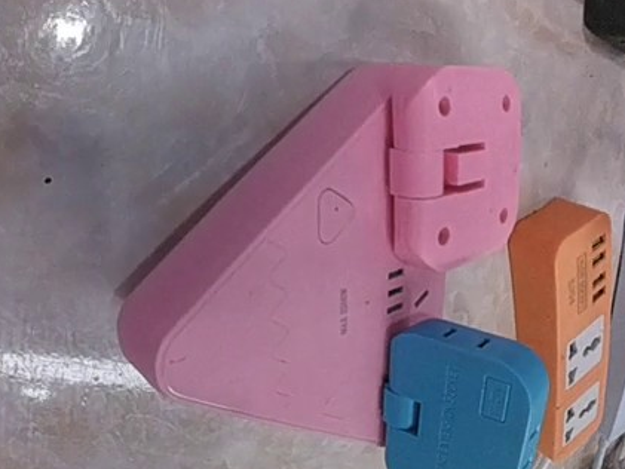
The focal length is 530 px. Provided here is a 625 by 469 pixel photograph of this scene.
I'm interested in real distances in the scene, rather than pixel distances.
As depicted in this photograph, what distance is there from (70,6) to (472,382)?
0.17m

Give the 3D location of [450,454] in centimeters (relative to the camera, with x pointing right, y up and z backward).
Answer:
(4.8, -7.5, -16.6)

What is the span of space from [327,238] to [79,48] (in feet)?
0.31

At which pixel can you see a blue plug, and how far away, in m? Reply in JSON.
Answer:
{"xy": [460, 429], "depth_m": 0.161}

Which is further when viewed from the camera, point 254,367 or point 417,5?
point 417,5

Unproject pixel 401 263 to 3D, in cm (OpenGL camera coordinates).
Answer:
(3.0, -1.0, -17.5)

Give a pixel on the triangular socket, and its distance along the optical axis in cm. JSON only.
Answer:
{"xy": [282, 318], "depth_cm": 14.8}

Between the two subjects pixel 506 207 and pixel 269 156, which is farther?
pixel 506 207

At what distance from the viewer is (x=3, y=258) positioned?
0.15 meters

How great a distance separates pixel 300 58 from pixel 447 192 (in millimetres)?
69

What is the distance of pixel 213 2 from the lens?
0.16m

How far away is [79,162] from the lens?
152mm

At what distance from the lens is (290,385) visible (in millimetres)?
155

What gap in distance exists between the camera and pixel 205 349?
0.438ft

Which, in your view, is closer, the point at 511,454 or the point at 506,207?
the point at 511,454

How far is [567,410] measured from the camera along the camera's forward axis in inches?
10.55

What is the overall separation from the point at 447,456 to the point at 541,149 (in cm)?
15.9

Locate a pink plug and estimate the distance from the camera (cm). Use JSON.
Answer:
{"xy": [453, 164], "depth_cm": 15.9}

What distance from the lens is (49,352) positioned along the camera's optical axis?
0.16 meters

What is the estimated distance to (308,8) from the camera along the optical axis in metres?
0.17
